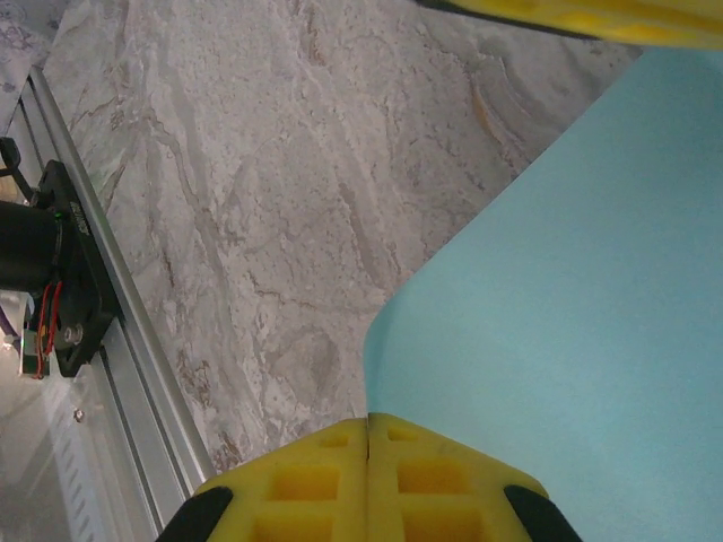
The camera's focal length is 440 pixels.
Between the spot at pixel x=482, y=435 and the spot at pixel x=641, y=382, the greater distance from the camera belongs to the spot at pixel x=482, y=435.
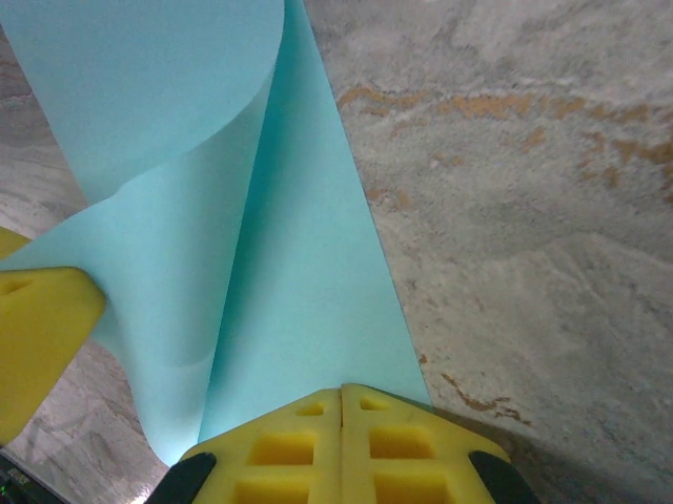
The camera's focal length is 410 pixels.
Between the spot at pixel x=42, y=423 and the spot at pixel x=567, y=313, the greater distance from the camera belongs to the spot at pixel x=42, y=423.
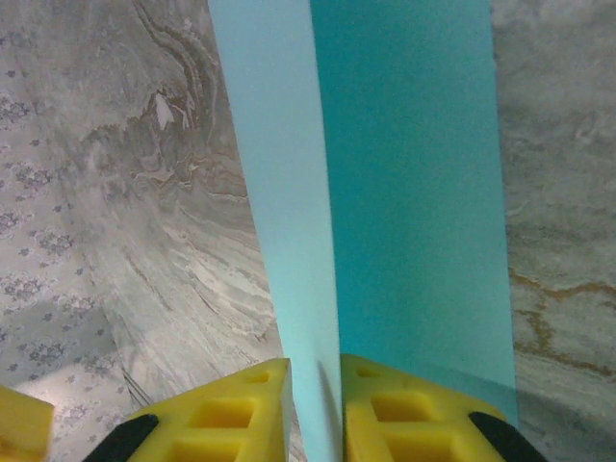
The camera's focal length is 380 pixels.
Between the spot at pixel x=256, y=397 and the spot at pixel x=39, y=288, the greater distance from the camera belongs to the spot at pixel x=39, y=288.
